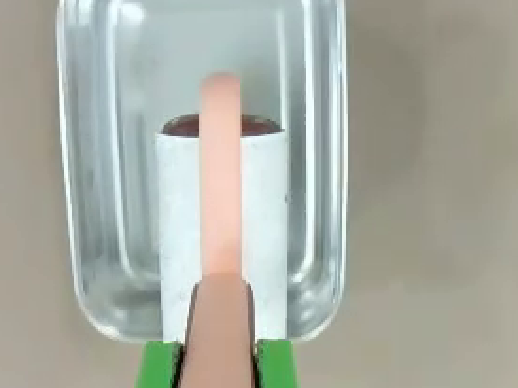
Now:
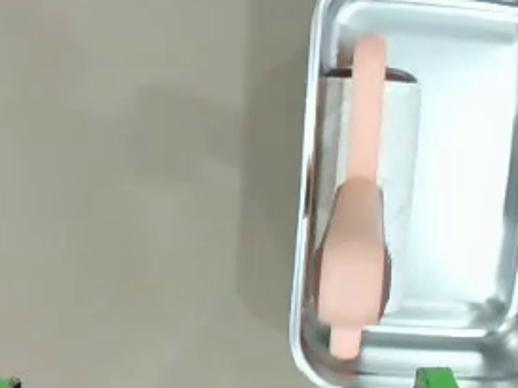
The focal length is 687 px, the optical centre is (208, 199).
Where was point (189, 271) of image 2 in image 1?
[20, 240]
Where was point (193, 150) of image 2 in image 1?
[9, 135]
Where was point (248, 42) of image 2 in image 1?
[43, 37]
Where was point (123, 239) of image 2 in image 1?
out of view
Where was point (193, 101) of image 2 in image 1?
[5, 93]
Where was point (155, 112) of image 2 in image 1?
out of view
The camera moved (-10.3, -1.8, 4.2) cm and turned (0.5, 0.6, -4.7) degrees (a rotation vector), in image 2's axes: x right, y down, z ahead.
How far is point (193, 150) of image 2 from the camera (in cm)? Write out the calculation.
Match in image 1: (9, 135)
Lens distortion: too large to triangulate
Depth ≈ 32.5 cm
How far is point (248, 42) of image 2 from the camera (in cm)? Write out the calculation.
Match in image 1: (43, 37)
Lens distortion: too large to triangulate
Depth ≈ 31.2 cm
